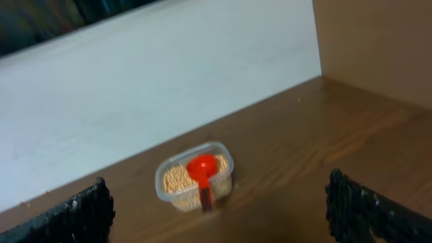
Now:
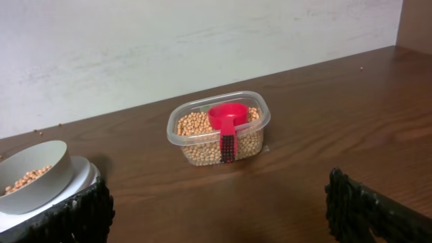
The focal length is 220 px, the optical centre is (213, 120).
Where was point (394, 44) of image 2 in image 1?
[320, 74]
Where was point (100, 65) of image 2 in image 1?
[82, 133]
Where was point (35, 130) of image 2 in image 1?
[22, 203]
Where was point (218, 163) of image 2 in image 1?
[201, 207]
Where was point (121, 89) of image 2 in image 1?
[103, 149]
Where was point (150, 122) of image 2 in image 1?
[136, 176]
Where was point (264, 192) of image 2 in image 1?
[239, 224]
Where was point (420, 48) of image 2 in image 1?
[337, 77]
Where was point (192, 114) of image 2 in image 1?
[173, 168]
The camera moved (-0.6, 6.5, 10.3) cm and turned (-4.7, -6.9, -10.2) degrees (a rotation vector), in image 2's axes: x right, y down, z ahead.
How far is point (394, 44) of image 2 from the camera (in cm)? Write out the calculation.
Match in image 1: (320, 74)
Lens distortion: small
Corrected for the turn = (320, 74) rotated by (4.7, 6.9, 10.2) degrees = (366, 75)
Disparity in y = 75 - 44 = 31 px
Pixels from centre = 75 - 120 = -45 px
Depth = (focal length * move down - pixels from centre * move ahead) / disparity = (220 * 6.5 - (-45) * 10.3) / 31 = (1430 - (-463.5)) / 31 = 1893.5 / 31 = 61.1 cm
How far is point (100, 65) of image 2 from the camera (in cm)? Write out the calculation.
Match in image 1: (82, 133)
Lens distortion: small
Corrected for the turn = (82, 133) rotated by (4.7, 6.9, 10.2) degrees = (117, 95)
Disparity in y = 95 - 65 = 30 px
Pixels from centre = 95 - 120 = -25 px
Depth = (focal length * move down - pixels from centre * move ahead) / disparity = (220 * 6.5 - (-25) * 10.3) / 30 = (1430 - (-257.5)) / 30 = 1687.5 / 30 = 56.2 cm
